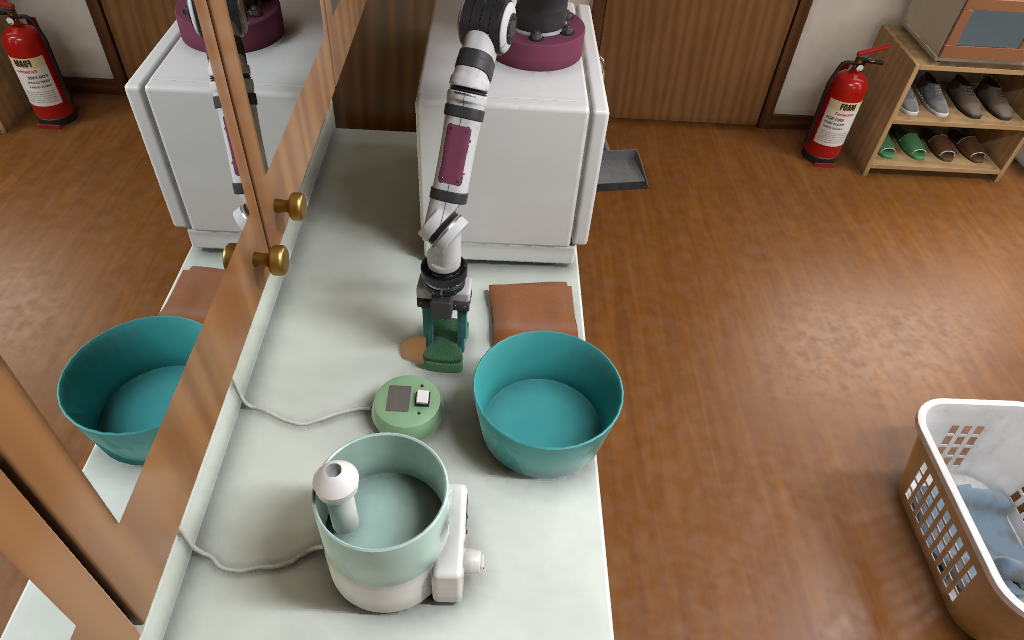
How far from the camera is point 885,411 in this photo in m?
2.135

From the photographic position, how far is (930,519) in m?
1.836

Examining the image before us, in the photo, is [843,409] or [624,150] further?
[624,150]

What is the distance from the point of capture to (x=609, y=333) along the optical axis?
2.296m

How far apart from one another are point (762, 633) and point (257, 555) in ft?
4.079

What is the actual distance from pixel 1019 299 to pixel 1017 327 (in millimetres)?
163

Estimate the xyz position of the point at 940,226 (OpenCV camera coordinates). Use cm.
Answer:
(169.9, -37.1, 280.5)

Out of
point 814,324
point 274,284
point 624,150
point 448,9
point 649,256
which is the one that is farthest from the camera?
point 624,150

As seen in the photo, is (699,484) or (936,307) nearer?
(699,484)

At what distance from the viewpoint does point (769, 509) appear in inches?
74.04

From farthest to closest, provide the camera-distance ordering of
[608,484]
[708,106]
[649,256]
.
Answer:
[708,106] → [649,256] → [608,484]

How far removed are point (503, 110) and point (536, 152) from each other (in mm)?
93

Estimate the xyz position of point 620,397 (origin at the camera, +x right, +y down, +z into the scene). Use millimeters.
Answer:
(157, 112, 1021)

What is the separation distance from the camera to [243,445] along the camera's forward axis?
3.428 feet

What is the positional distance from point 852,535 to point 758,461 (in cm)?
29.2

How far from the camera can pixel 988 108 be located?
114.81 inches

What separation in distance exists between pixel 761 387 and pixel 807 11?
1.674 meters

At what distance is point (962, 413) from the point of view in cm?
183.9

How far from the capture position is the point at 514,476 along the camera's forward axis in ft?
3.393

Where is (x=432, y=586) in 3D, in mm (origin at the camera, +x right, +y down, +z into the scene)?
(-98, 328, 870)

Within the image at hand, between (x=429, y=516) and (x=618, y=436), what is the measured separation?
1201 millimetres

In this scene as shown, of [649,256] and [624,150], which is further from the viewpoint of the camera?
[624,150]

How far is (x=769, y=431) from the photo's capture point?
205.9 centimetres
